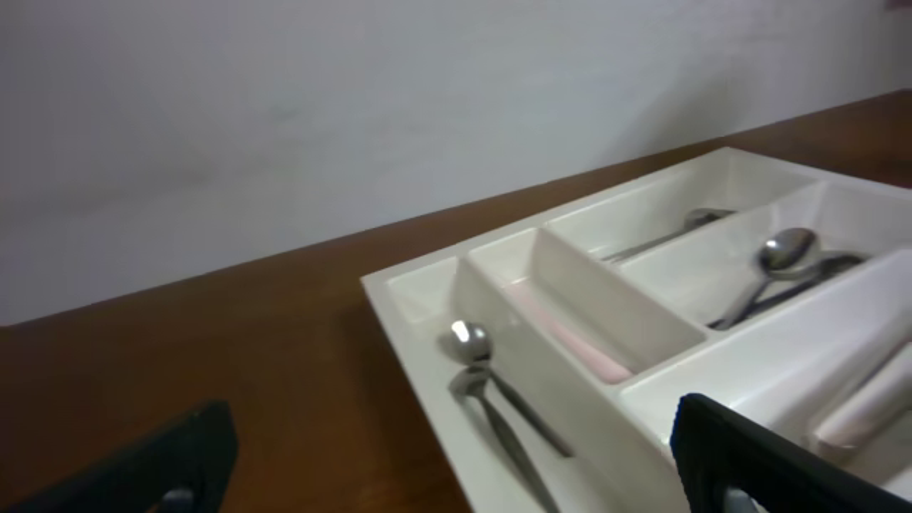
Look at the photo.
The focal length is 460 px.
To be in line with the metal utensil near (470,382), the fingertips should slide 10 millimetres to the right.
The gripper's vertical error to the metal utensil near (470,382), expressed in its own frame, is 155 millimetres down.
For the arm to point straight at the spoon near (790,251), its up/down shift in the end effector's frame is 91 millimetres down.
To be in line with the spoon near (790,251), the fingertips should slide 276 millimetres to the right.
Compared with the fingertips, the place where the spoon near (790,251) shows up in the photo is higher.
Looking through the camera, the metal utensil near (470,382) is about 332 millimetres away.
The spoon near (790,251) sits 381 millimetres from the camera.
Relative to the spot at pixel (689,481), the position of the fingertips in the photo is higher.
